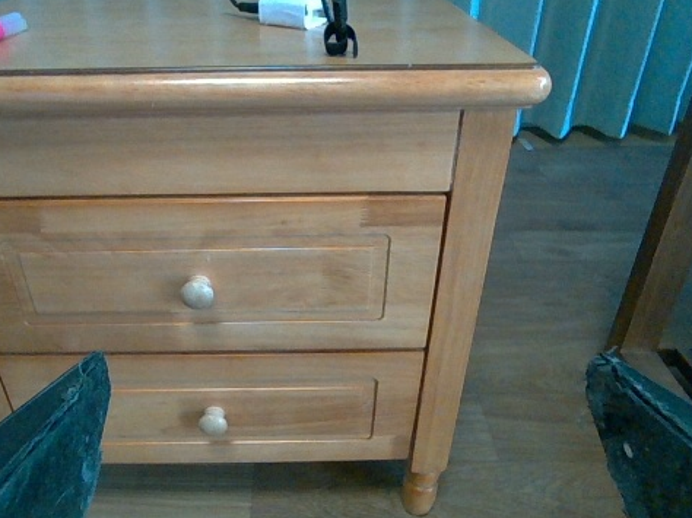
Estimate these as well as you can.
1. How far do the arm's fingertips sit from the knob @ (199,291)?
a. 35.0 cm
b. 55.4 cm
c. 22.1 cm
a. 35.0 cm
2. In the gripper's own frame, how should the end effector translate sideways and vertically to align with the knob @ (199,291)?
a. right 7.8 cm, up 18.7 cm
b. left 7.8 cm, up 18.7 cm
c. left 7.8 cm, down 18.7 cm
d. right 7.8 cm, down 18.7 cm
c. left 7.8 cm, down 18.7 cm
